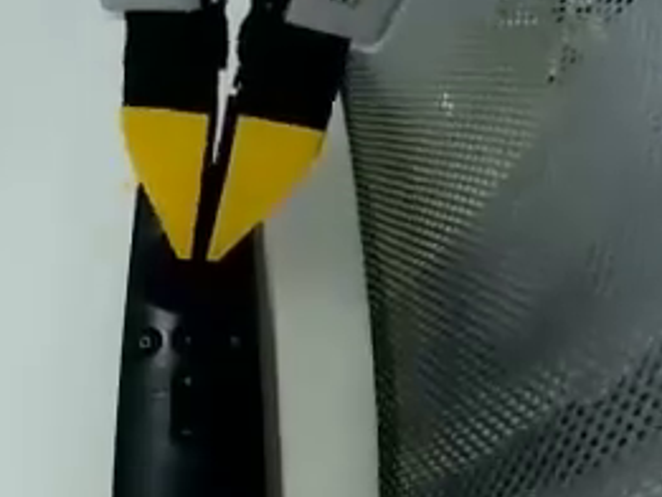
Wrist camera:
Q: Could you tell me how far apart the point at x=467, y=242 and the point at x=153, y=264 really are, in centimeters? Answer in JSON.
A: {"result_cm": 10.0}
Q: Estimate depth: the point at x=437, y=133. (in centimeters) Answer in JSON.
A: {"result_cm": 19.8}
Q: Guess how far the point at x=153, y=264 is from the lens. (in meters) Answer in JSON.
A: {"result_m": 0.148}
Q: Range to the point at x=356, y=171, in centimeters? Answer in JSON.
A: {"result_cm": 22.4}
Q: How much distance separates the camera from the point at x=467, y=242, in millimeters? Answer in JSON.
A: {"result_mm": 174}
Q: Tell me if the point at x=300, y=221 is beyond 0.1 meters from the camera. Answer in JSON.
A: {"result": true}
